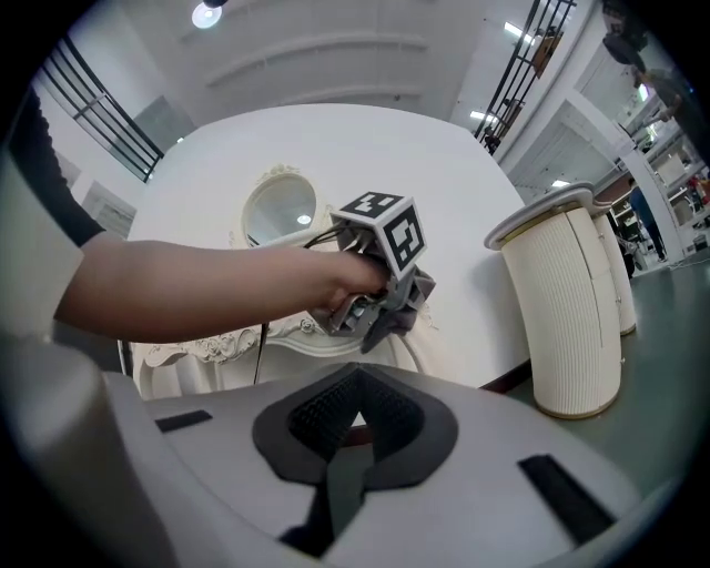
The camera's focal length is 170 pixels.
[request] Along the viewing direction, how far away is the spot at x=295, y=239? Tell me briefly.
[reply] Estimated at 32.0 cm.
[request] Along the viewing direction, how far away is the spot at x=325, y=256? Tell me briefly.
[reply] Estimated at 16.7 cm.
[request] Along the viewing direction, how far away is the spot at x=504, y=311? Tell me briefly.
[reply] Estimated at 70.5 cm.
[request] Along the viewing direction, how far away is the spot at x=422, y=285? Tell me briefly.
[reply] Estimated at 27.2 cm.
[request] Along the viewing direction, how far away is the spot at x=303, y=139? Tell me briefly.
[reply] Estimated at 100.2 cm.
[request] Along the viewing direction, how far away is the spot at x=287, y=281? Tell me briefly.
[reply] Estimated at 14.9 cm.
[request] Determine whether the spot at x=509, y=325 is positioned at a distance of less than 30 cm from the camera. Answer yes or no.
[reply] no
